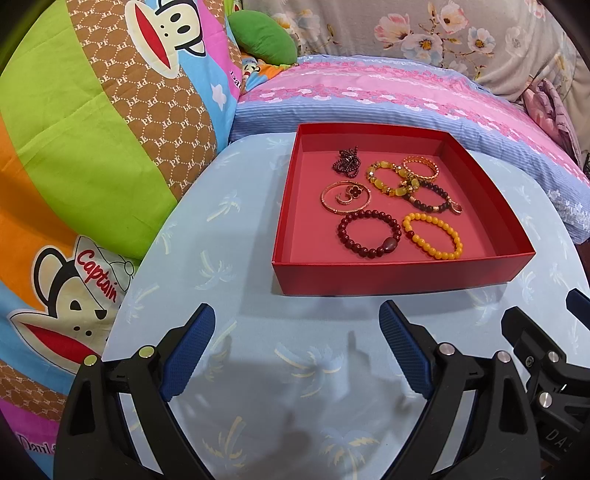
1. What's the distance to the point at x=472, y=211 from the camera position? No need to be exact. Reply in plain English.
22 centimetres.
2. Order the point at x=128, y=139 and the point at x=353, y=115 by distance to the camera: which is closest? Reply in plain English.
I'd say the point at x=128, y=139.
3. The point at x=223, y=157 to the point at x=472, y=211, how far? No need to be exact. Reply in plain English.
Around 39 centimetres, point to point.
4. how far is it the point at x=239, y=83 to the point at x=448, y=106
No need to be exact. Reply in plain English.
That's roughly 52 centimetres.
5. Figure out the depth difference between the point at x=239, y=83 and the closer point at x=187, y=367
No need to be exact. Reply in plain English.
It's 37 centimetres farther away.
6. Estimate, in the real 3D scene, the distance from the point at x=187, y=367 to the point at x=128, y=139. No need to be exact. Reply in plain English.
About 28 centimetres apart.
7. Depth reading at the point at x=448, y=106? No need to be exact. Reply in plain English.
Approximately 39 centimetres.
